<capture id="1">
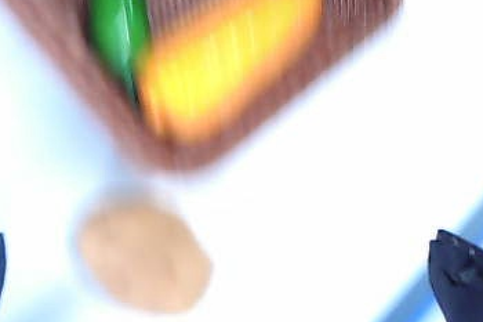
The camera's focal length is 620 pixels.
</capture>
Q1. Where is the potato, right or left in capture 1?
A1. Left.

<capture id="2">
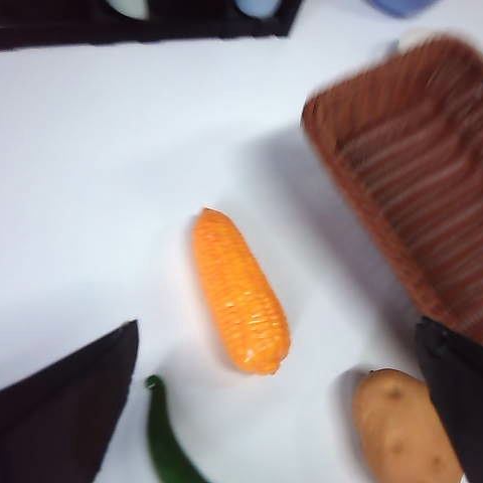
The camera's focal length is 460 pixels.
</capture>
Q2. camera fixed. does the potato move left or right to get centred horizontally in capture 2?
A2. Left.

